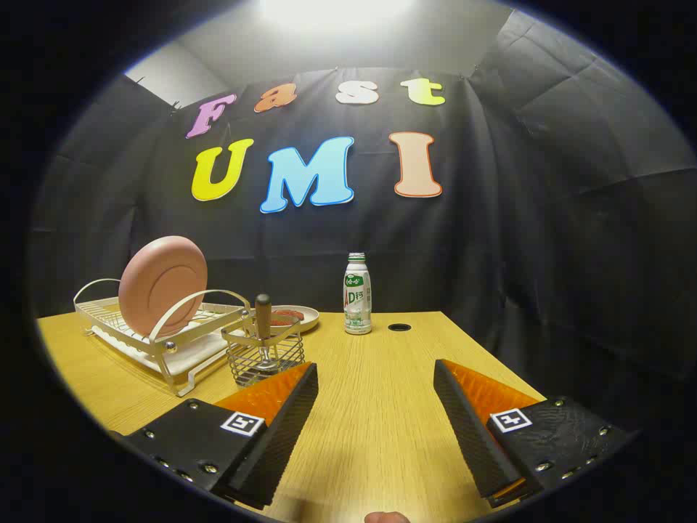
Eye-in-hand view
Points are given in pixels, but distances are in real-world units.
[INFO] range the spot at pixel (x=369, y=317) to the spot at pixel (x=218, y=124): 116.6 centimetres
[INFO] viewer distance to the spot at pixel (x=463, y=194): 69.8 centimetres
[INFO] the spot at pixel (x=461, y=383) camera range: 10.2 centimetres
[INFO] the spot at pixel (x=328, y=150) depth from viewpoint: 73.9 centimetres
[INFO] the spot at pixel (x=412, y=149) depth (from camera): 71.0 centimetres
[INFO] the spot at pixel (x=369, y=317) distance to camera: 49.8 centimetres
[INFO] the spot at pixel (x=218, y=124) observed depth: 81.8 centimetres
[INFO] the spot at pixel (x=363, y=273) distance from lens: 49.1 centimetres
